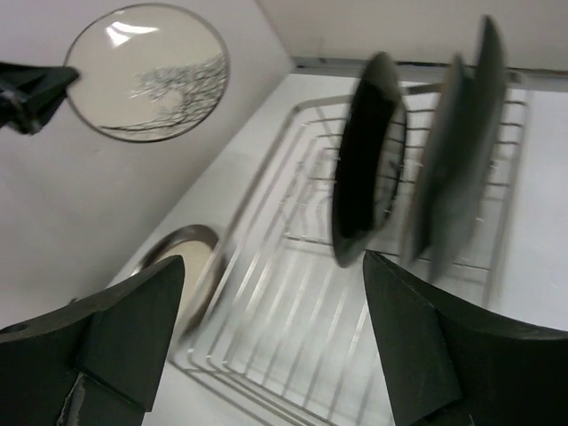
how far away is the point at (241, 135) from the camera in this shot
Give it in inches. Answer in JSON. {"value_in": 30.4}
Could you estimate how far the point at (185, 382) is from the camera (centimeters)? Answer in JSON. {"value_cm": 48.4}
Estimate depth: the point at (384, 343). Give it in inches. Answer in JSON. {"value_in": 4.7}
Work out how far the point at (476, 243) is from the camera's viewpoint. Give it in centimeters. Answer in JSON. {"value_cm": 38.8}
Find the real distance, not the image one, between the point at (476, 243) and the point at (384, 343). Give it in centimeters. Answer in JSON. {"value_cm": 32.1}
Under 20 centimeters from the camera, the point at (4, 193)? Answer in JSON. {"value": false}
